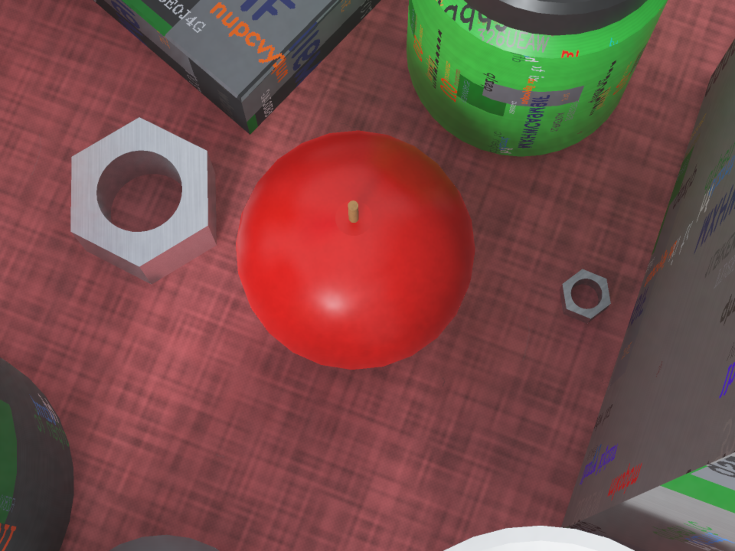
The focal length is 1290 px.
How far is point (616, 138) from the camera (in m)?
0.39
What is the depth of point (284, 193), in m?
0.33
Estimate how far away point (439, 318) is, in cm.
33.5
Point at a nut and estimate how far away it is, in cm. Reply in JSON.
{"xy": [130, 163], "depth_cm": 37.5}
